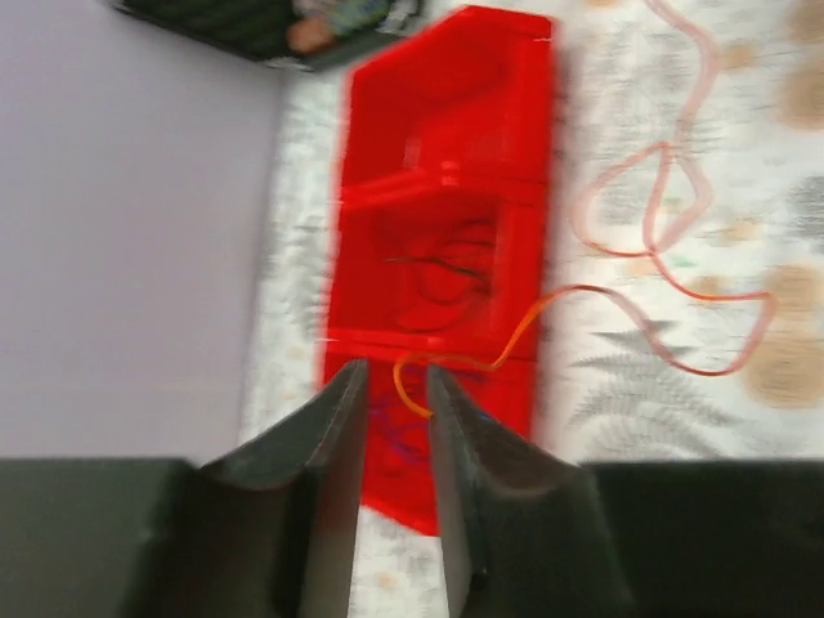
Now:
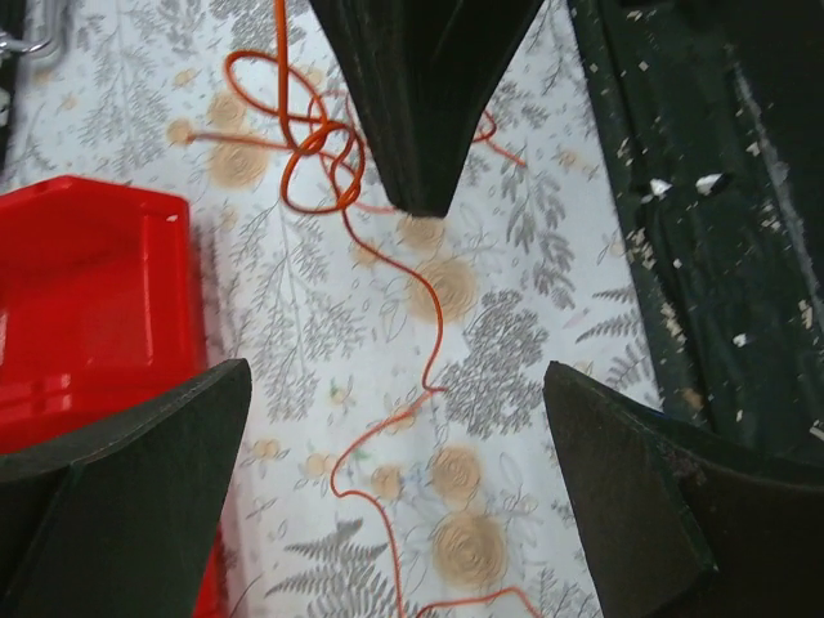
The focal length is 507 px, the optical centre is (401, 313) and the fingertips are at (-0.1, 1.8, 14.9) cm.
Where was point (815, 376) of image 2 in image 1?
out of view
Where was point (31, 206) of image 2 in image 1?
[442, 34]
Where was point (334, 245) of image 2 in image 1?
[697, 53]
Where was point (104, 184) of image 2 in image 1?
[493, 10]
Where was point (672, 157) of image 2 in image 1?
out of view
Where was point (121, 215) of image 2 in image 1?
[502, 39]
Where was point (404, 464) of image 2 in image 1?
[732, 276]
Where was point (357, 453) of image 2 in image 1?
[683, 261]
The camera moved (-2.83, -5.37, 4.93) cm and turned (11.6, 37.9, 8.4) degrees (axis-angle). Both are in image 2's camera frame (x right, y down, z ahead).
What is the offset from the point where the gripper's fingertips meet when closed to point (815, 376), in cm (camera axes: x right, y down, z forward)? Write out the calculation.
In image 1: out of view, so can't triangulate
Depth ~ 26.0 cm
Right of the camera ~ 21.6 cm
Down from the camera ~ 3.3 cm
Offset = (right, down, depth) - fingertips = (21.6, 3.3, 26.0) - (-0.1, 1.8, 14.9) = (21.7, 1.5, 11.1) cm
Between the fingers? no
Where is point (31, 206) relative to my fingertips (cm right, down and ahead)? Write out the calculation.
In image 1: (442, 34)
Lens distortion: small
Corrected for the turn = (442, 34) rotated by (-11.6, -37.9, -8.4) degrees = (40, 140)
Shift in y = 140 - 206 = -66 px
Pixels from centre = 140 - 313 = -173 px
Depth = (focal length * move down - pixels from centre * move ahead) / shift = (507 * (-5.37) - (-173) * 4.93) / (-66) = (-2722.59 - (-852.89)) / (-66) = -1869.7 / (-66) = 28.3 cm
Right of the camera ~ -21.0 cm
Down from the camera ~ -6.1 cm
Offset = (right, down, depth) - fingertips = (-21.0, -6.1, 28.3) - (-0.1, 1.8, 14.9) = (-20.9, -7.9, 13.4) cm
Between the fingers? no
